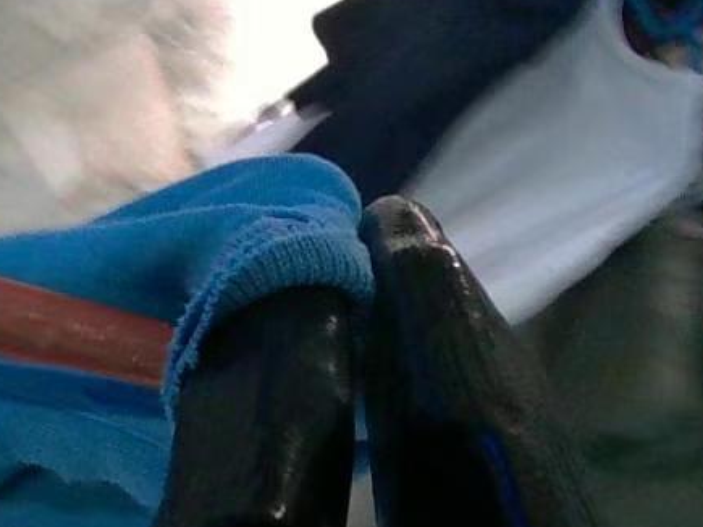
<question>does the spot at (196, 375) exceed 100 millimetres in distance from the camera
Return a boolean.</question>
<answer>false</answer>
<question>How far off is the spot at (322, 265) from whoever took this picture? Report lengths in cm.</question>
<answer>about 6.6 centimetres</answer>
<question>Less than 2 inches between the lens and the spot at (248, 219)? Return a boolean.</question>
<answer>false</answer>
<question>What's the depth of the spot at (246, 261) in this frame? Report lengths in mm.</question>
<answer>about 63 millimetres</answer>
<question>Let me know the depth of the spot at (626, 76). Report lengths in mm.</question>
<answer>about 644 millimetres</answer>
